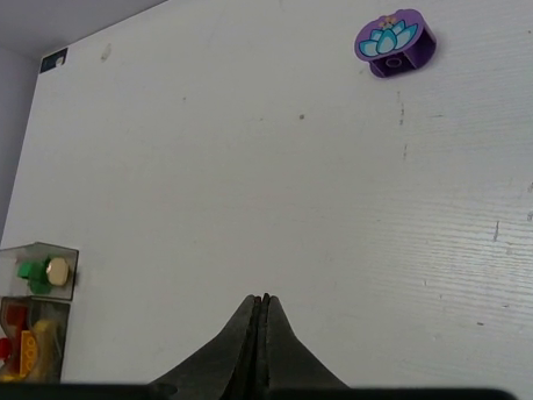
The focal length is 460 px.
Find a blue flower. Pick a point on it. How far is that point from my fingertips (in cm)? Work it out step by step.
Where the fingertips would meet: at (263, 306), depth ≈ 14.9 cm
Blue flower: at (387, 40), depth ≈ 38.4 cm
Ahead = object depth − fingertip depth = 38.4 − 14.9 = 23.5 cm
Right of the fingertips ≈ 9.5 cm
Down from the fingertips ≈ -19.9 cm
Distance = √(ahead² + right² + down²) = √(23.5² + 9.5² + (-19.9)²) = 32.2 cm
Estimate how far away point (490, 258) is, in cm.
33.3
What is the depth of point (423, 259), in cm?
36.4
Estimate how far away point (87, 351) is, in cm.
63.6
